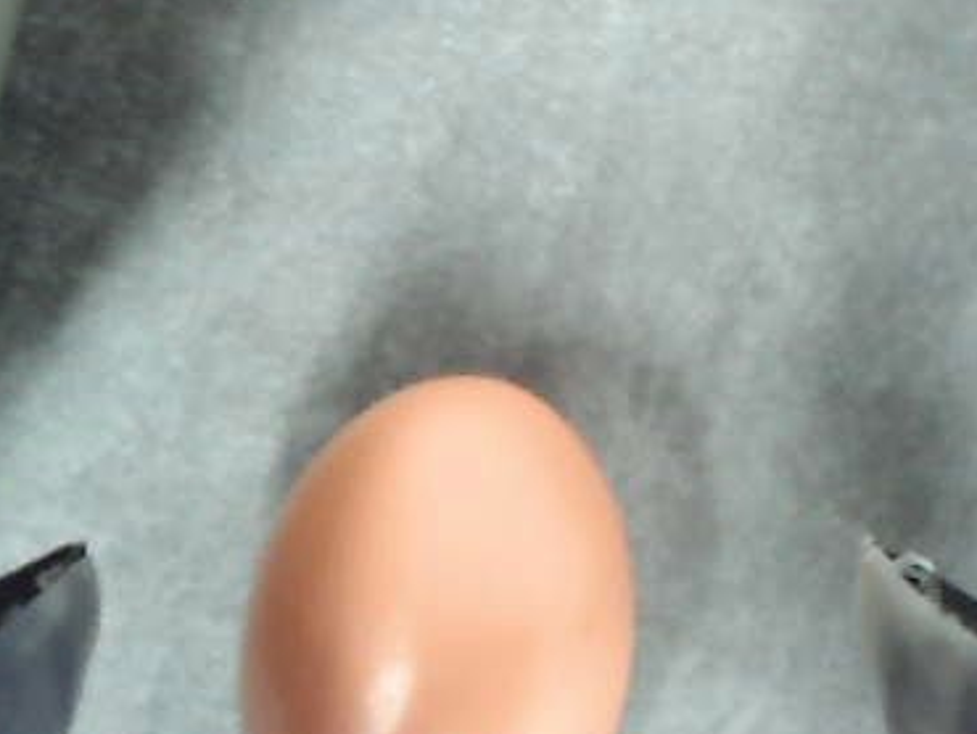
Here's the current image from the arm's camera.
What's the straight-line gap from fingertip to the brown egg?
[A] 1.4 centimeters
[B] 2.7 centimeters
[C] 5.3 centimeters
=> A
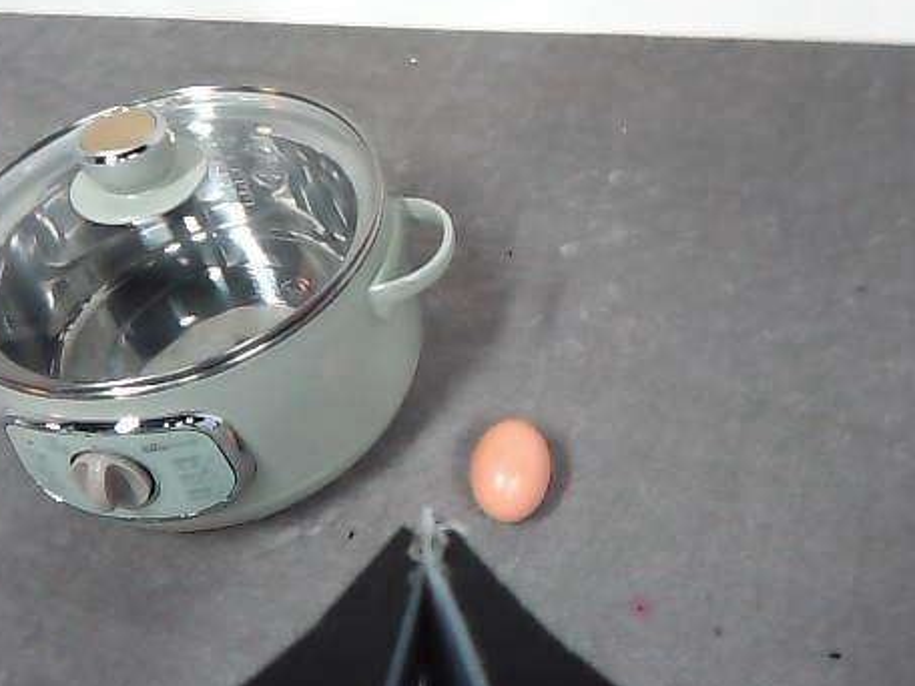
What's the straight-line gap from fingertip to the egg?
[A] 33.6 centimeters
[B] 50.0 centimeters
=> A
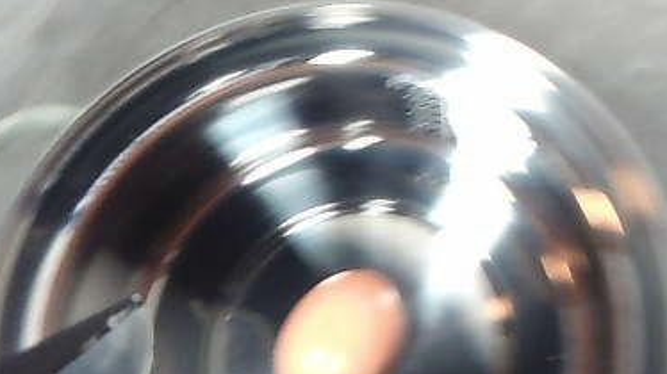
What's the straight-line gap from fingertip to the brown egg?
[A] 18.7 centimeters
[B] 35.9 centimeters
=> A
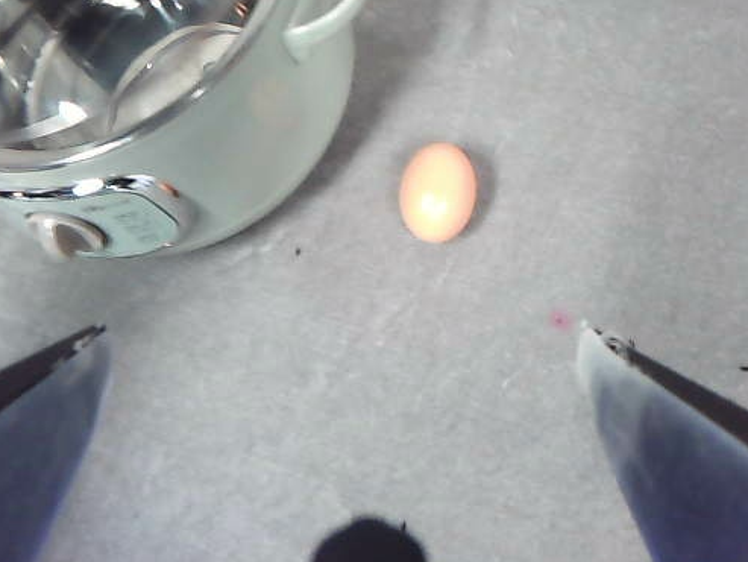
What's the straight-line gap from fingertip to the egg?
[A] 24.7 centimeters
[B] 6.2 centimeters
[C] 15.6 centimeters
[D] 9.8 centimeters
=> A
